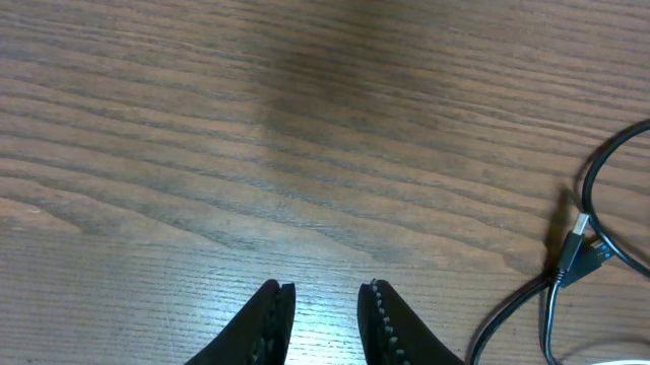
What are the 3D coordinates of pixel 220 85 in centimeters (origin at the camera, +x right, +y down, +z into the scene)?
(-5.8, -5.3, 17.8)

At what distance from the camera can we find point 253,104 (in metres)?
0.180

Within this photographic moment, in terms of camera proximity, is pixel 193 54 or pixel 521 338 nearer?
pixel 193 54

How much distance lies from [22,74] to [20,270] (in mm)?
104

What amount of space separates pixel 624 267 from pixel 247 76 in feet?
0.839

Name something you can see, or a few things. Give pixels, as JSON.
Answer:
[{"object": "black cable", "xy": [592, 167]}]

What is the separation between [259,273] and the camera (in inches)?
7.36

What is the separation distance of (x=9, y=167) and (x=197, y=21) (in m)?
0.126

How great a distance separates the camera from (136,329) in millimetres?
184

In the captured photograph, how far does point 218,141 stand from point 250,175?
0.083ft

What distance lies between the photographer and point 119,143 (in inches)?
6.92

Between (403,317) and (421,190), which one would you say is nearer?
(403,317)

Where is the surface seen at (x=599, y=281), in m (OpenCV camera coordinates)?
(0.170, 0.062, 0.204)

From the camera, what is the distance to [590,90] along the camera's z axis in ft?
0.635

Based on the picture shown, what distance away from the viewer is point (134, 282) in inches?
7.16

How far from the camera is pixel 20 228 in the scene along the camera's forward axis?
175 millimetres

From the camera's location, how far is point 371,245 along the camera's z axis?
0.191 metres

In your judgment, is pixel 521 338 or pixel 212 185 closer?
pixel 212 185
